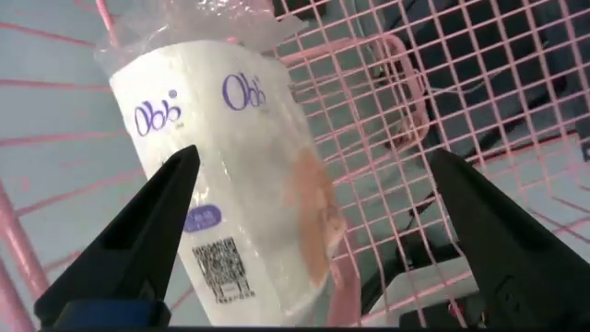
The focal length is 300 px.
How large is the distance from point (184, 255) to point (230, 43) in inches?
4.94

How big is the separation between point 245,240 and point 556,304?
12.9cm

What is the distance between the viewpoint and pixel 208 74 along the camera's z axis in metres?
0.164

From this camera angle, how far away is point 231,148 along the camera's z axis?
0.167 metres

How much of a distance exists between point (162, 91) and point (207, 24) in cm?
4.7

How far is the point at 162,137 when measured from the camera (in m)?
0.163

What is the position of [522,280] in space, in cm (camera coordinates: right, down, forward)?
(5.7, 2.7, 7.5)

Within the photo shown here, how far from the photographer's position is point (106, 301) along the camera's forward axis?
0.067 m

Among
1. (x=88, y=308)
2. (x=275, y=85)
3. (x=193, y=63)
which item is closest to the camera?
(x=88, y=308)

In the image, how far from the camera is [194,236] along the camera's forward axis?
0.169 m

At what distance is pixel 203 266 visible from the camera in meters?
0.172

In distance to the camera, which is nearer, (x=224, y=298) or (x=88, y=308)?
(x=88, y=308)

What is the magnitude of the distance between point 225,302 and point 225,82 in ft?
0.402

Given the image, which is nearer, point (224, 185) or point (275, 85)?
point (224, 185)

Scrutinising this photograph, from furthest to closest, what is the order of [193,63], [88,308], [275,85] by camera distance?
[275,85]
[193,63]
[88,308]

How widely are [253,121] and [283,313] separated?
10.9 centimetres

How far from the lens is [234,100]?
0.172 m

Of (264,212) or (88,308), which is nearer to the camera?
(88,308)

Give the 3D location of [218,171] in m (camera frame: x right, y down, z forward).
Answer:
(-0.039, 0.000, 0.162)

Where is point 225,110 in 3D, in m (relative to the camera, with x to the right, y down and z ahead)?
(-0.036, -0.033, 0.167)

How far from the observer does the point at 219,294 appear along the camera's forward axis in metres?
0.171

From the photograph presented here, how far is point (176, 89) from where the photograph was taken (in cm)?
15.9
